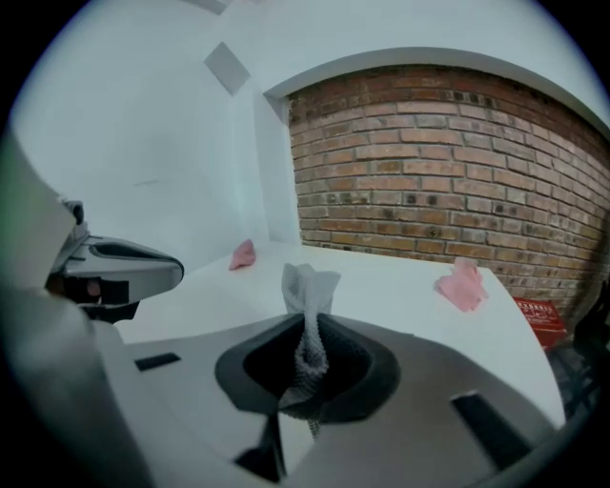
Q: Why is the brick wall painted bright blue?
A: The brick wall isn't bright blue; its bricks are reddish-brown and tan.
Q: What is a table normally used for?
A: A table is normally used as a flat surface for putting things on, such as when eating or working.
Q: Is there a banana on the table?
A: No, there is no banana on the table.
Q: Now find how far the spot at pixel (186, 186) is from the grey cloth at (307, 315). I need it in centimeters. Number only.
A: 58.9
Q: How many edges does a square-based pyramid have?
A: Eight edges
